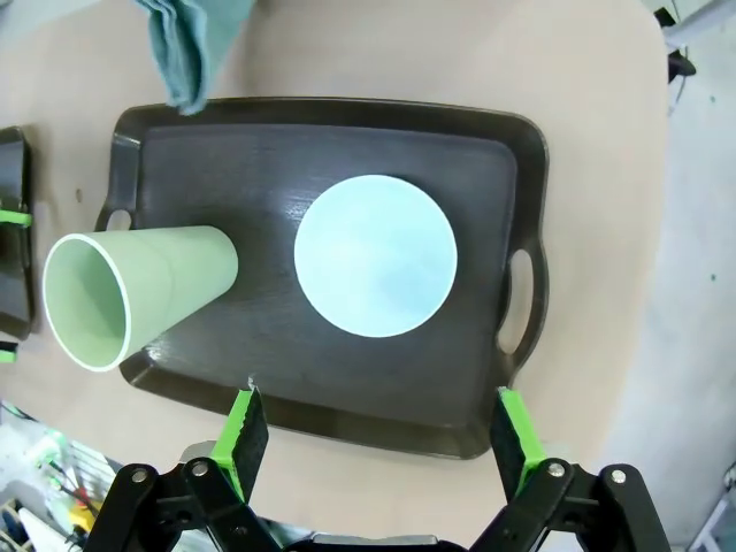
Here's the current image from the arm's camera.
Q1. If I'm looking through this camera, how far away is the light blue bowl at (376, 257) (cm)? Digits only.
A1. 28.9

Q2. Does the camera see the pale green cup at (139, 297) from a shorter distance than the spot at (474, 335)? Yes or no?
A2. Yes

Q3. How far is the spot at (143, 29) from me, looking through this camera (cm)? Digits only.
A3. 33.2

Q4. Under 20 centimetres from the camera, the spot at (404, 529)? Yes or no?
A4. No

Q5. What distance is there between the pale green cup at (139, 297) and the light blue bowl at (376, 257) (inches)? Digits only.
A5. 6.2

